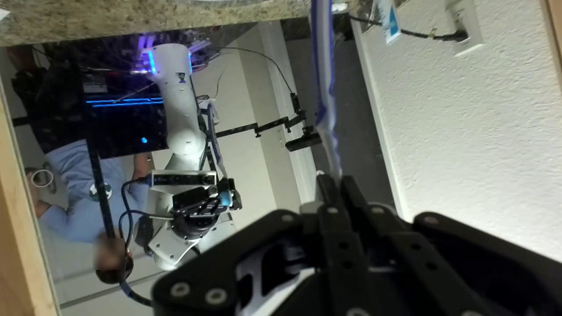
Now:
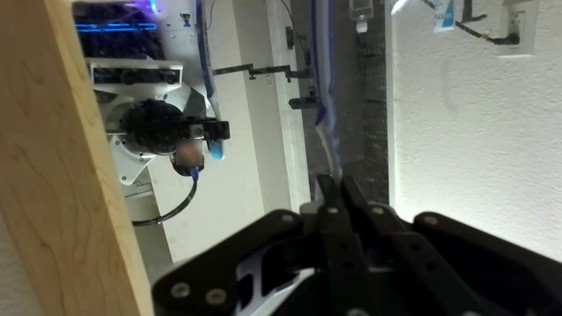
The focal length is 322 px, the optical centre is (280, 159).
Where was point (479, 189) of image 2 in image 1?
[480, 194]
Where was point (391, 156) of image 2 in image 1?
[393, 185]
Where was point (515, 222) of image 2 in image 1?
[525, 220]
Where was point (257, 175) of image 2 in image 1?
hidden
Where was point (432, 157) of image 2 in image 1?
[428, 173]
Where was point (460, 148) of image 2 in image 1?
[450, 155]
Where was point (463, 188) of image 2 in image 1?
[465, 197]
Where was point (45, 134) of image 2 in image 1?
out of view
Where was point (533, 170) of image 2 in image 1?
[523, 156]
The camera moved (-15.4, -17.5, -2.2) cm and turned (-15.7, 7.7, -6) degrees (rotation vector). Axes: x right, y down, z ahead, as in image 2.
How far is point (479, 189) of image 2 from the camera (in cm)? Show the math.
Match in image 1: (480, 194)
Lens distortion: small
With the camera's turn undone = (480, 194) rotated by (15.7, -7.7, 6) degrees = (424, 123)
Parallax in y = 123 - 189 = -66 px
Pixels from centre = 123 - 159 = -36 px
Depth = (focal length * move down - pixels from centre * move ahead) / parallax = (322 * (-17.5) - (-36) * (-2.2)) / (-66) = (-5635 - 79.2) / (-66) = -5714.2 / (-66) = 86.6 cm
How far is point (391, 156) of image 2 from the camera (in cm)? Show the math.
Match in image 1: (393, 185)
Lens distortion: small
With the camera's turn undone = (393, 185) rotated by (15.7, -7.7, 6) degrees = (348, 106)
Parallax in y = 106 - 156 = -50 px
Pixels from centre = 106 - 159 = -53 px
Depth = (focal length * move down - pixels from centre * move ahead) / parallax = (322 * (-17.5) - (-53) * (-2.2)) / (-50) = (-5635 - 116.6) / (-50) = -5751.6 / (-50) = 115.0 cm
